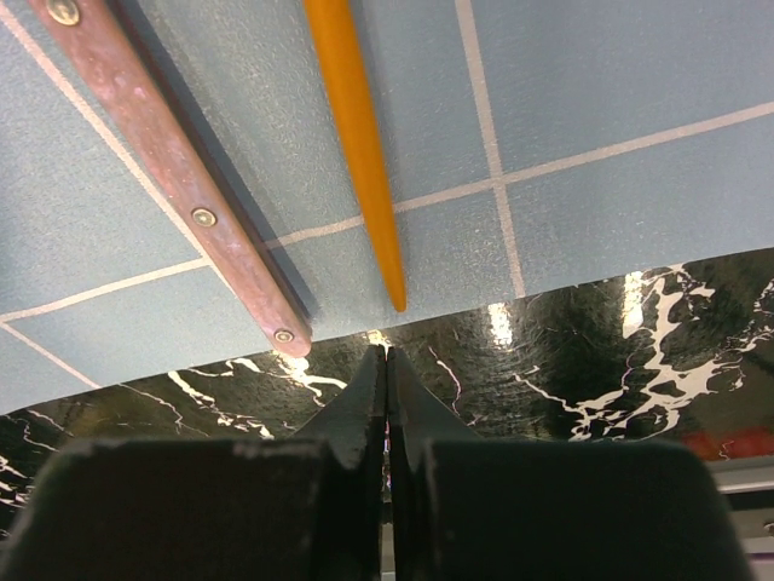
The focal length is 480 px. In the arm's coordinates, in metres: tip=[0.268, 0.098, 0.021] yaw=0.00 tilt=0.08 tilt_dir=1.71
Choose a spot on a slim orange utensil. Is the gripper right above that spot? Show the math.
Slim orange utensil: pixel (331, 23)
Where the gripper would land: (386, 324)
Offset right in the picture ≈ -0.008 m
Offset up in the picture ≈ 0.094 m
Picture right, in the arm's axes = (cos(yaw), sin(yaw)) = (cos(0.00), sin(0.00)) = (1.000, 0.000)
Picture up, in the arm's axes = (-sin(yaw), cos(yaw)) = (0.000, 1.000)
Move = offset right × picture right + offset up × picture up = -0.008 × (1.000, 0.000) + 0.094 × (0.000, 1.000) = (-0.008, 0.094) m
Goal = tip + move = (0.268, 0.098) + (-0.008, 0.094) = (0.260, 0.192) m
Length of the move = √((-0.008)² + 0.094²) = 0.094 m
Lined up (within 0.02 m)? 0.094 ≥ 0.02, so no
